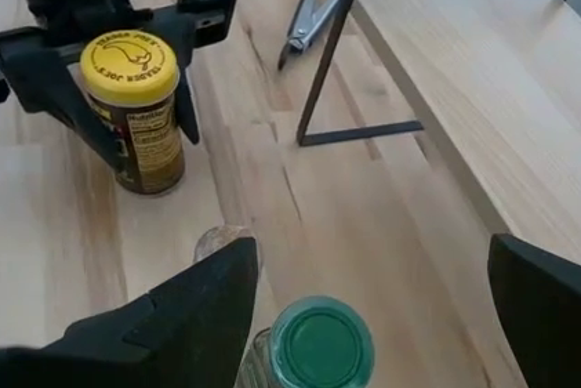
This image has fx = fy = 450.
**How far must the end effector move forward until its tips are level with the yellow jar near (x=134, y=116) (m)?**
0.151 metres

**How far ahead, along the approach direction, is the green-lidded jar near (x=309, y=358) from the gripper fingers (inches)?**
1.8 inches

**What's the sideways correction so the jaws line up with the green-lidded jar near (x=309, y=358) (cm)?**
left by 2.1 centimetres

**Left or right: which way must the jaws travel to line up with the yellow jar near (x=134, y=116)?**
left

